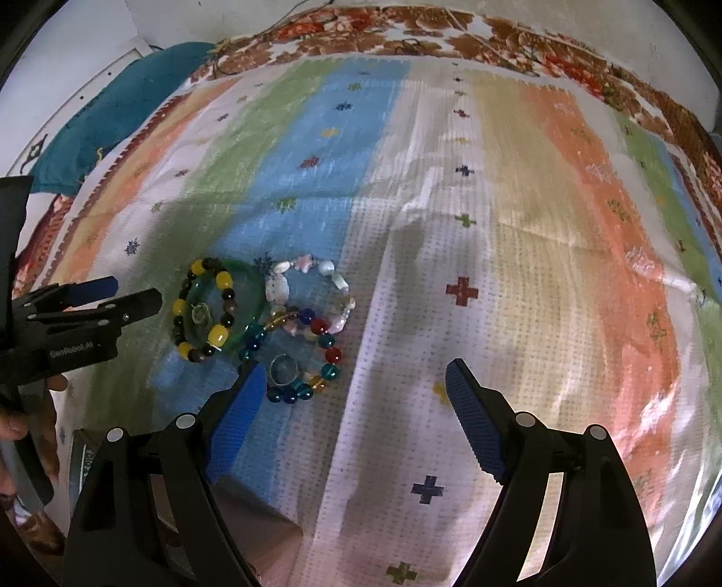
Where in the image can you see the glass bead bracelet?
[298,347]

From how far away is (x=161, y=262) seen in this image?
0.21 meters

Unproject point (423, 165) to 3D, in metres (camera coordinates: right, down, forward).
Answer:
(0.053, -0.110, 0.214)

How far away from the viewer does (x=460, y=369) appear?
0.10 metres

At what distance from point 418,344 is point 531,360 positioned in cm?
7.1

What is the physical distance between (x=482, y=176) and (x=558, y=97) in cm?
33.8

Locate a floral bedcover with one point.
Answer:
[451,32]

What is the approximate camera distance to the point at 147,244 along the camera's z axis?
22.7 centimetres

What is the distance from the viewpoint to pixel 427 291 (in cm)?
16.5

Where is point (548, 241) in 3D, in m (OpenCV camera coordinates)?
(0.140, -0.040, 0.169)

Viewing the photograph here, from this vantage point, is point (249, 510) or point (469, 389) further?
point (249, 510)

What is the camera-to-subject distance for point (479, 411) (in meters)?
0.08

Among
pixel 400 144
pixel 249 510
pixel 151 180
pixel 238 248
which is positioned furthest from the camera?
pixel 151 180

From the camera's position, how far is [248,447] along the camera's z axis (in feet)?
0.46

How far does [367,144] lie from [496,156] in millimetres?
124

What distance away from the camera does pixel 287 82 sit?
1.122 ft

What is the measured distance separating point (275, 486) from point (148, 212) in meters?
0.32

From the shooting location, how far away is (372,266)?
0.18 metres

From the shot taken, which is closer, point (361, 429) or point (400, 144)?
point (361, 429)
